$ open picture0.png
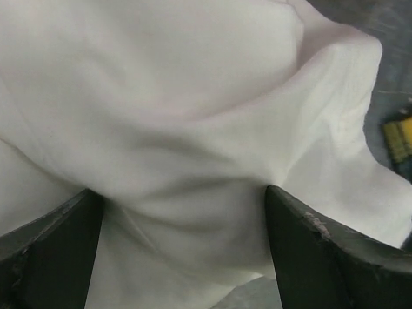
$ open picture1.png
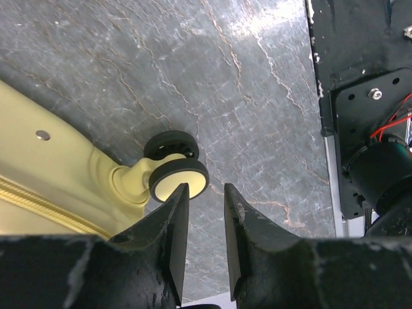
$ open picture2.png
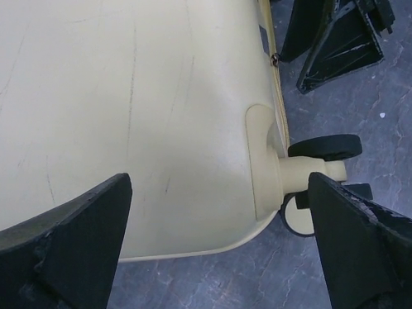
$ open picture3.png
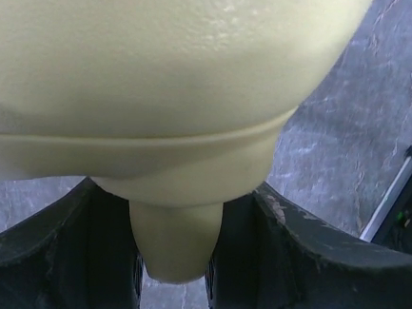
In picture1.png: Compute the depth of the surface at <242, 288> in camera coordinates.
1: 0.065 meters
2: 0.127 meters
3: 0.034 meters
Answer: 1
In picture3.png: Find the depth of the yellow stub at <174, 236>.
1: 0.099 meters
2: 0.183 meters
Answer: 1
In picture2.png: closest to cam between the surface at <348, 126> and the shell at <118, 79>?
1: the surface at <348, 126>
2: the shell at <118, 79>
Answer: 2
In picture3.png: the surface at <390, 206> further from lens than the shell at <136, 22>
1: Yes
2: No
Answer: 1
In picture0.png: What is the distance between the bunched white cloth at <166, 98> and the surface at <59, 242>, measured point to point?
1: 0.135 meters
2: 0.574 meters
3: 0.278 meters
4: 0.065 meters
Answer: 4
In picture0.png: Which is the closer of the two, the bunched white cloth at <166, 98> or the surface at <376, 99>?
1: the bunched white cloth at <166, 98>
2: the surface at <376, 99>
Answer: 1
